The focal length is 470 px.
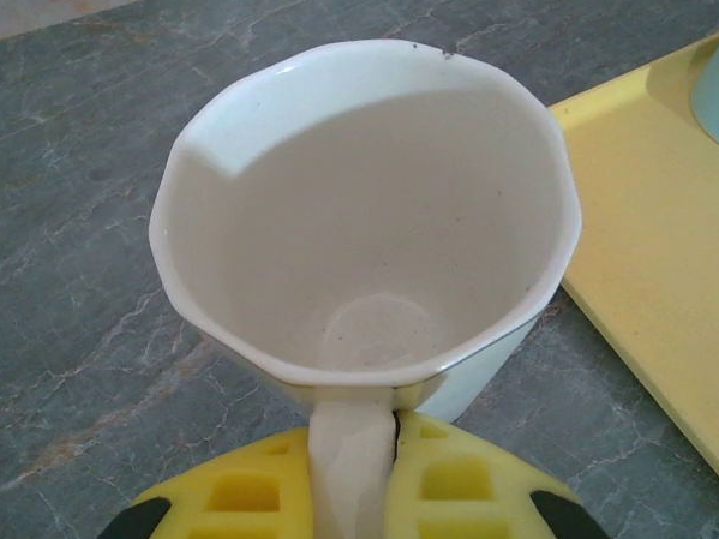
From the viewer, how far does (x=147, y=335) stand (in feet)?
0.67

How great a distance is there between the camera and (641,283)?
0.20 metres

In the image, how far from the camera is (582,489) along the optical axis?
163mm

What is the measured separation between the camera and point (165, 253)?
8.7 centimetres

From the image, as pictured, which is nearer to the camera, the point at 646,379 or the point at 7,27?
the point at 646,379

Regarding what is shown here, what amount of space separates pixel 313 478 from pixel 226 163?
7.5 centimetres

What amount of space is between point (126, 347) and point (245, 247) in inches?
4.42

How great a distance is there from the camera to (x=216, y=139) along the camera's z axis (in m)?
0.11

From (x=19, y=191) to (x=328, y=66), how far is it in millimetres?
227

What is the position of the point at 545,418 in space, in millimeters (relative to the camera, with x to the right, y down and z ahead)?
(68, 55, 176)

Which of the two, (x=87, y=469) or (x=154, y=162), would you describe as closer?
(x=87, y=469)

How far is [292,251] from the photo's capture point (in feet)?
0.45

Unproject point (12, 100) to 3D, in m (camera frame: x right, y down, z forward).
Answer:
(-0.222, -0.108, 0.292)

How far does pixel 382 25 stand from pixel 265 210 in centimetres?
22.7

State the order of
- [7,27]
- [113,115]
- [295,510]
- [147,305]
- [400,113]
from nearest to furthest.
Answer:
1. [295,510]
2. [400,113]
3. [147,305]
4. [113,115]
5. [7,27]

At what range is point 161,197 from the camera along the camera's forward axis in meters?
0.09

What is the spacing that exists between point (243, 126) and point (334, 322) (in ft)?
0.22

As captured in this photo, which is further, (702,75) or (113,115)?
(113,115)

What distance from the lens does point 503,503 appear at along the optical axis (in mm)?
62

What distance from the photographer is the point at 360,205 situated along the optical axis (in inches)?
5.46

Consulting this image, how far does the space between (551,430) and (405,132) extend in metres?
0.12

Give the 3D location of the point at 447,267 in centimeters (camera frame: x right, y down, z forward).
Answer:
(2.5, -0.1, 13.8)

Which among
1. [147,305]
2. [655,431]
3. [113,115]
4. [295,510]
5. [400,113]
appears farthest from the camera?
[113,115]
